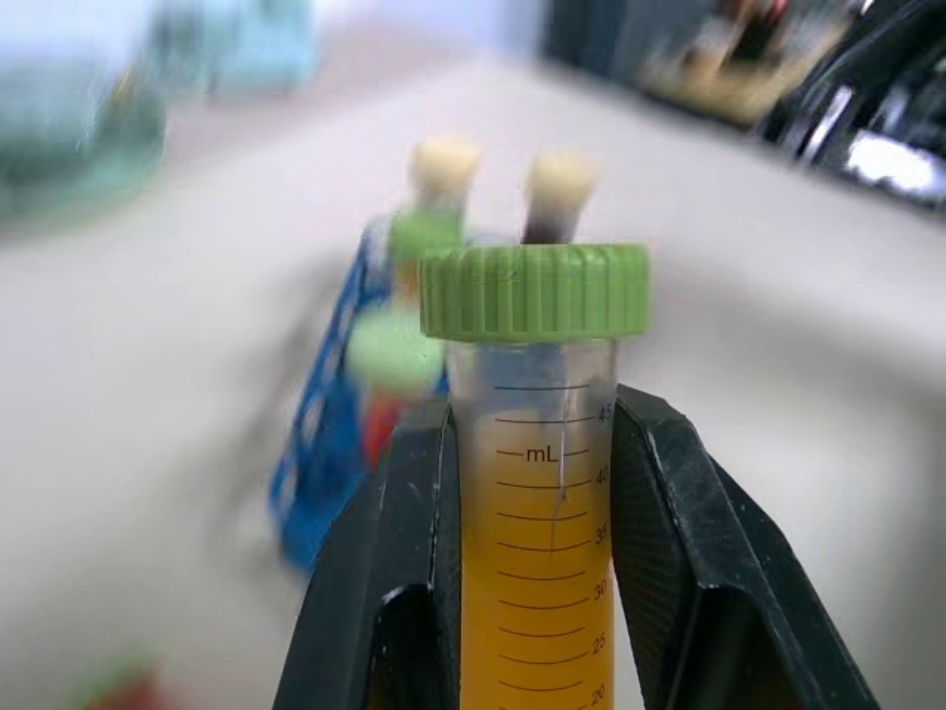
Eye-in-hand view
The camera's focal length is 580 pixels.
Question: Depth reading at the pale green cap seen at (537,292)?
(A) 2 in (B) 3 in
Answer: B

